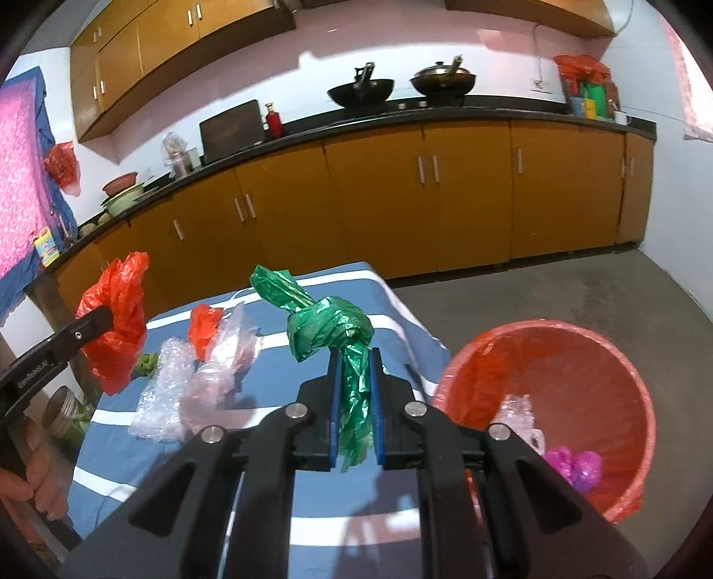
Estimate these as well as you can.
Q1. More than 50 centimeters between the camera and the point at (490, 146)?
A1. yes

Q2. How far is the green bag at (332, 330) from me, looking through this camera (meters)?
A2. 0.120 meters

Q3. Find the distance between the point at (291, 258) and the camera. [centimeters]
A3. 119.0 centimeters

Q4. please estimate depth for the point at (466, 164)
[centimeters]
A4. 93.1 centimeters

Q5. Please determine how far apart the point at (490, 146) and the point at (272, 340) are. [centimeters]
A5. 104.1 centimeters

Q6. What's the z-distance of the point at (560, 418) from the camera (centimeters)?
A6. 29.5 centimeters

